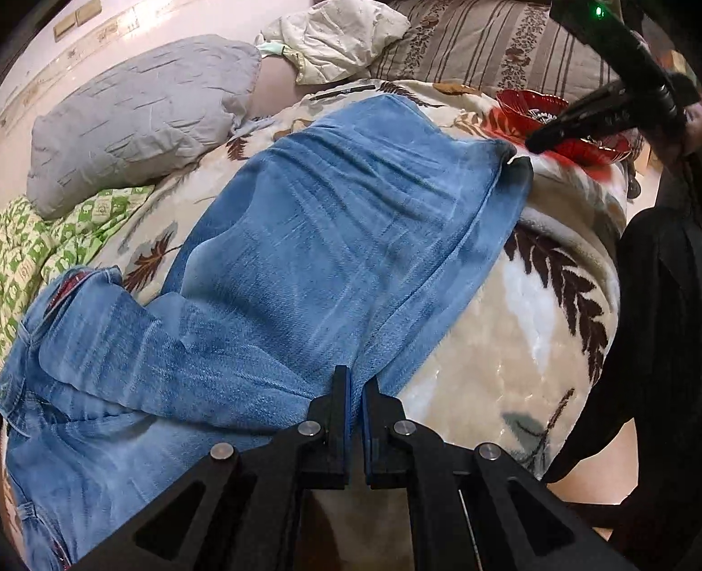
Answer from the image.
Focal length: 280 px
> depth from camera for the spot at [513, 395]
Report lengths in m.
0.120 meters.
> Where in the image do you see the blue pants, and how far from the camera (in m)?
[334, 245], 0.160 meters
